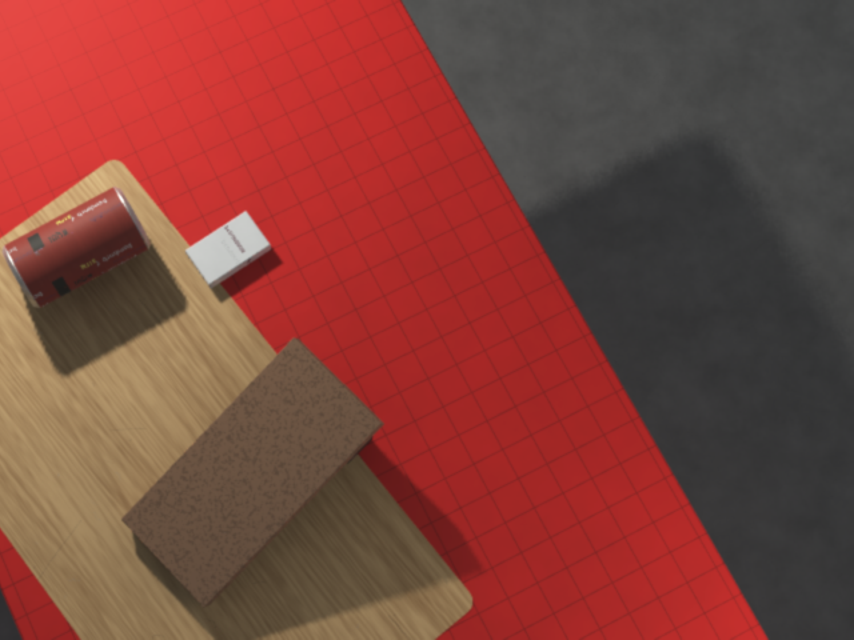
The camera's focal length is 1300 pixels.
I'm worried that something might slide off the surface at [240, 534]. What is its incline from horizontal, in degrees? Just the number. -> 15
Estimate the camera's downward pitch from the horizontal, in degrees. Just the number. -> 74
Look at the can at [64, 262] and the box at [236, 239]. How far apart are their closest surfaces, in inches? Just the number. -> 1.3
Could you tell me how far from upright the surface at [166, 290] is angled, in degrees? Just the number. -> 90
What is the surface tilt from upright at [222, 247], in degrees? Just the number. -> 90
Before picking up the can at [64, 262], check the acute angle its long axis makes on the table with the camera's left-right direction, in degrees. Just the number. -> 31
